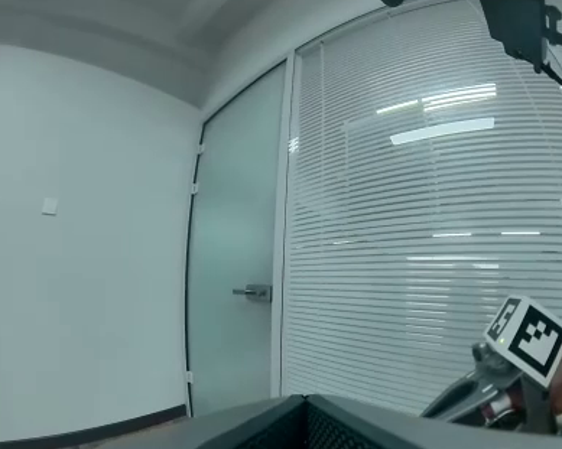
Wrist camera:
The spot at (447, 197) vs the spot at (243, 332), which is nearer the lens? Tell me briefly.
Going with the spot at (447, 197).
closest to cam between the spot at (429, 152) and the spot at (179, 417)? Tell me briefly.
It's the spot at (429, 152).
What is the distance between the camera and the spot at (424, 97)? Tell me briefly.
That's 62.9 centimetres.
Could you estimate how far the spot at (185, 383) is from the camera? Tell me briefly.
Maybe 122.7 centimetres.
For this image, determine the depth of the spot at (210, 292). Tell me briefly.
Depth: 119.1 centimetres.
